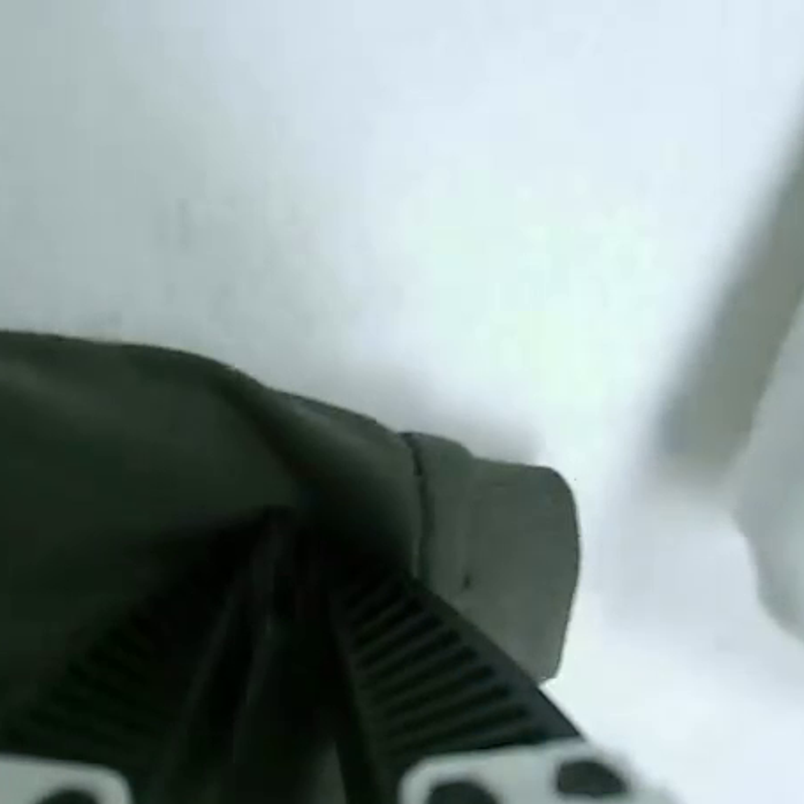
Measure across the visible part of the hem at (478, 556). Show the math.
Real size ≈ 2.5 cm
Edges: (420, 564), (578, 545)
Size in the image = √((578 - 420)² + (564 - 545)²) = 159 px
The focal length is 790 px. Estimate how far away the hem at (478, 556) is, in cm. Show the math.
Depth = focal length × real size / size in the image = 790 × 2.5 / 159 = 12.4 cm
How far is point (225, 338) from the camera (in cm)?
11.4
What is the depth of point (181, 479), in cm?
11.6
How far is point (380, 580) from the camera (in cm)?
11.0
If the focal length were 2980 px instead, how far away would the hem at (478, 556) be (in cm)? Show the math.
Depth = focal length × real size / size in the image = 2980 × 2.5 / 159 = 46.9 cm
